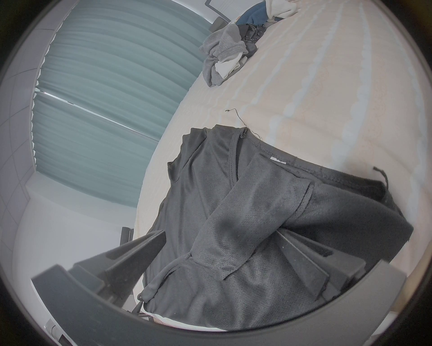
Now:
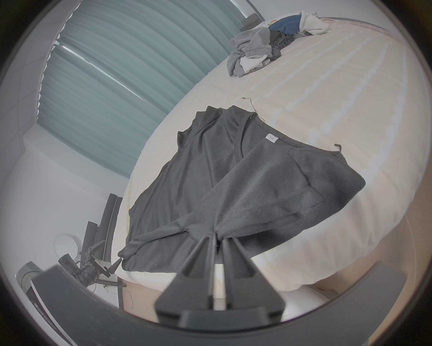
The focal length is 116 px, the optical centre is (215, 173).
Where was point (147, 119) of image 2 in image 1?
[142, 148]
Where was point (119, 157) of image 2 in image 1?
[123, 189]
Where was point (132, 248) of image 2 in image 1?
[150, 292]
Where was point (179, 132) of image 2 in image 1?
[169, 163]
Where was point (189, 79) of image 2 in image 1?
[173, 99]
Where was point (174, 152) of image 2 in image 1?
[168, 187]
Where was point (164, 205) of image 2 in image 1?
[169, 251]
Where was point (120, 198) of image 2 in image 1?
[132, 230]
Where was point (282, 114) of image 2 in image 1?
[282, 123]
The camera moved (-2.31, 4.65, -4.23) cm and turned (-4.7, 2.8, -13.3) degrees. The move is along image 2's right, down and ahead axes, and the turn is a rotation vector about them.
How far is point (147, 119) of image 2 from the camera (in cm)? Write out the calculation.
Match in image 1: (142, 148)
Lens distortion: too large to triangulate
Depth: about 147.0 cm
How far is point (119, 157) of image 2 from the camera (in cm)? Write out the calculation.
Match in image 1: (123, 189)
Lens distortion: too large to triangulate
Depth: about 180.7 cm
